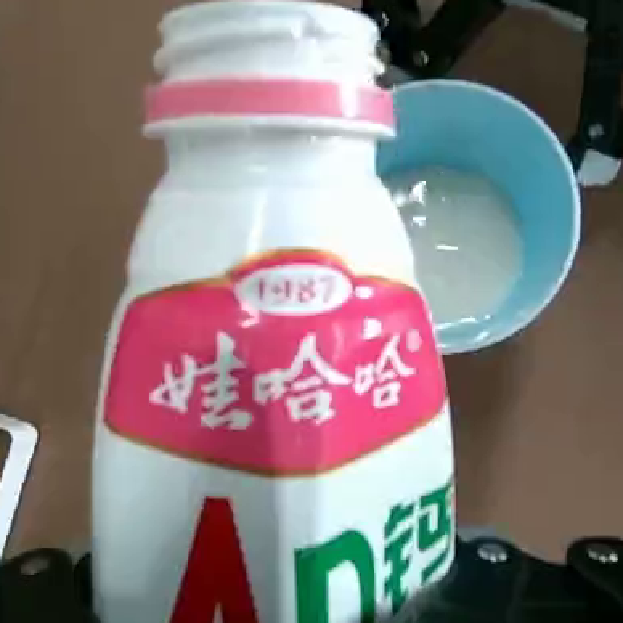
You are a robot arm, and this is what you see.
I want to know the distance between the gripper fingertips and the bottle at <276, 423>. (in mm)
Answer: ~81 mm
